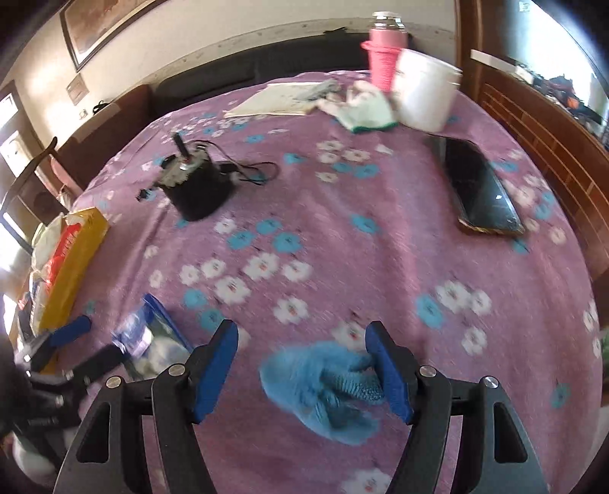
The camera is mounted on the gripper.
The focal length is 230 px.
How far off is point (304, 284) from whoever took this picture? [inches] 6
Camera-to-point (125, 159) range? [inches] 16
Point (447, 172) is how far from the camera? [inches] 8
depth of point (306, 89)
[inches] 15
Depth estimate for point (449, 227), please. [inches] 7
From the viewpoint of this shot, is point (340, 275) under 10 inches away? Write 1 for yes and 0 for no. 1
